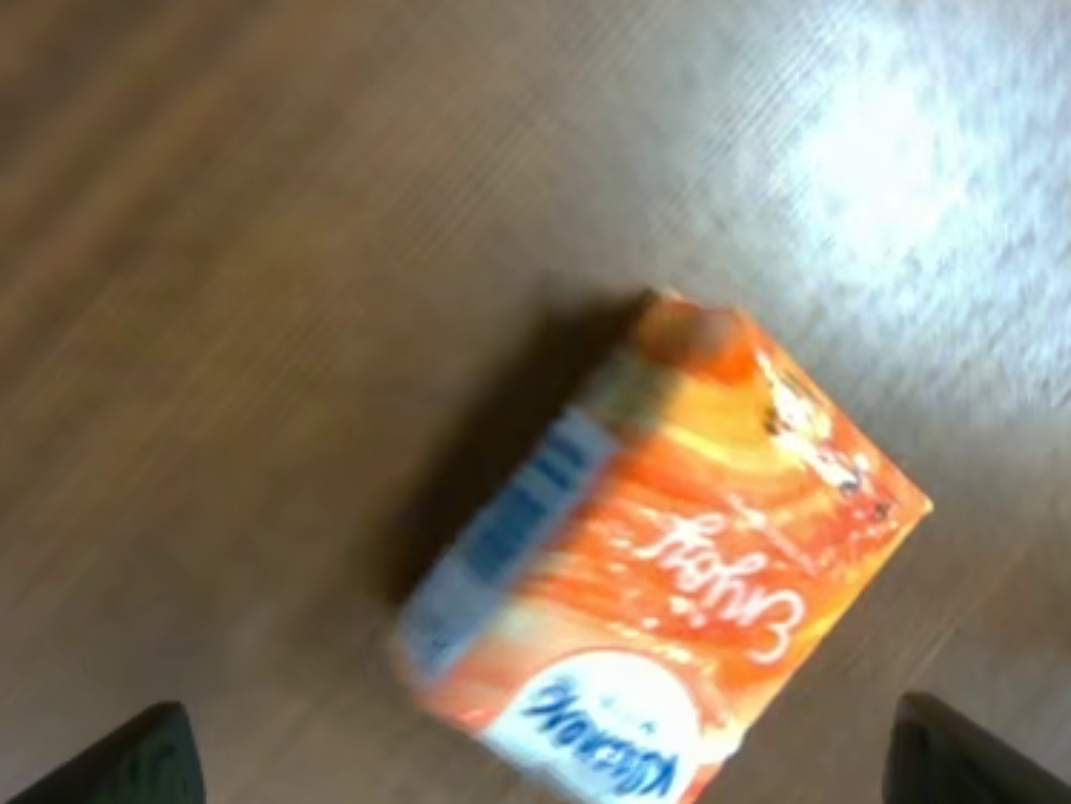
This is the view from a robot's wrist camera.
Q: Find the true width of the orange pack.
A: 72mm.
